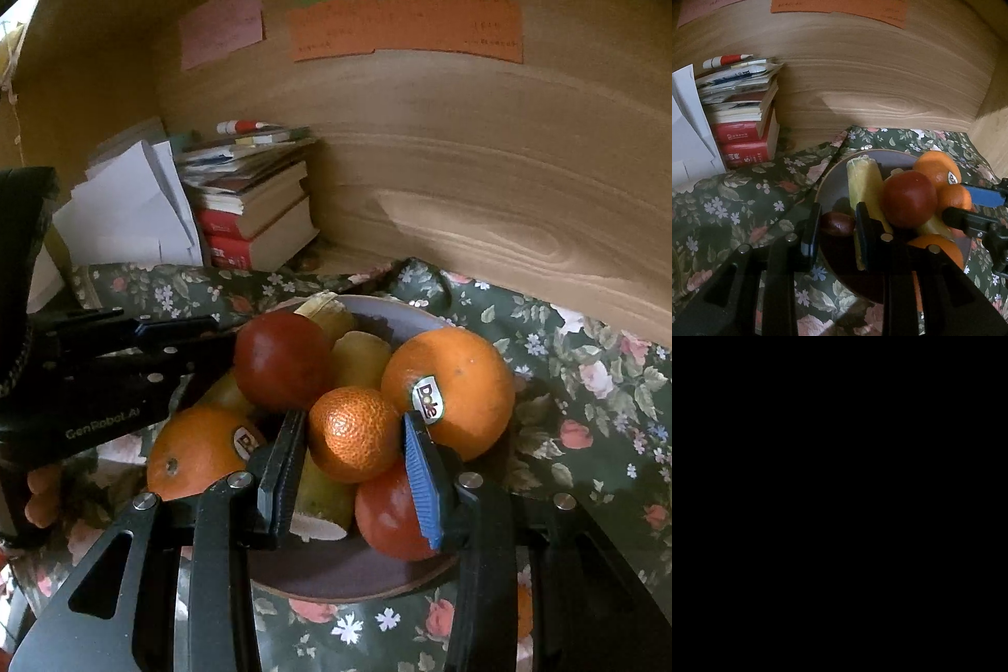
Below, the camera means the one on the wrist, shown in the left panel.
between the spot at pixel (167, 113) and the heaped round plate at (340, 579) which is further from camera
The spot at pixel (167, 113).

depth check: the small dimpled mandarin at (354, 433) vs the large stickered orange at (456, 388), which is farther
The large stickered orange.

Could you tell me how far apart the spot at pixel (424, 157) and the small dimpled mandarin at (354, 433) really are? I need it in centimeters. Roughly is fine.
24 cm.

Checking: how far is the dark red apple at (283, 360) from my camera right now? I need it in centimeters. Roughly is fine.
13 cm.

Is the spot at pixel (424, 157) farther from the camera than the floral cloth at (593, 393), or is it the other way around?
The spot at pixel (424, 157).

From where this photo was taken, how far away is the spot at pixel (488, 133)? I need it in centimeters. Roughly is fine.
19 cm.

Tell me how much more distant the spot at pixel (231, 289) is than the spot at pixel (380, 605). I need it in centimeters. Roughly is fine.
15 cm.

